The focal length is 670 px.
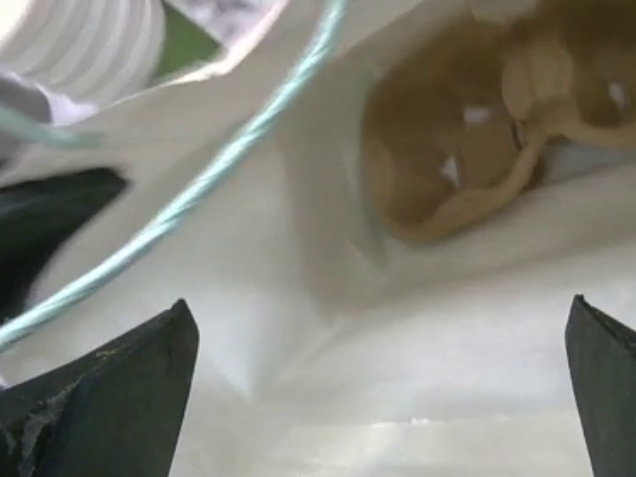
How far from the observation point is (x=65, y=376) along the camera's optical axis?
0.359ft

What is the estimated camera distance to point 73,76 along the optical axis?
1.255ft

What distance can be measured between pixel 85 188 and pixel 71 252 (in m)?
0.03

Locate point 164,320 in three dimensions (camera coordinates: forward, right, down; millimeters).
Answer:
(140, -31, 17)

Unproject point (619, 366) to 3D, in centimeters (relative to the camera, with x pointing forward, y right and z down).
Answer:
(10.7, 5.1, 2.2)

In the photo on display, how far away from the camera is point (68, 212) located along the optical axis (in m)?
0.18

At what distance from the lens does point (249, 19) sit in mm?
505

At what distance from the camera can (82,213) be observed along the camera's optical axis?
18.5 centimetres

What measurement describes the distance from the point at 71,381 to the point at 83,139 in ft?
0.27

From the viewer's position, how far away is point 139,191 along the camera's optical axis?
0.634 ft

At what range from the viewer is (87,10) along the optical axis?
0.36m

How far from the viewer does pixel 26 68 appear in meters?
0.37

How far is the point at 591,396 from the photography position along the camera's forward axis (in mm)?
125

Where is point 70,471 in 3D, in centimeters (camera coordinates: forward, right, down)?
(9.9, -3.5, 3.3)
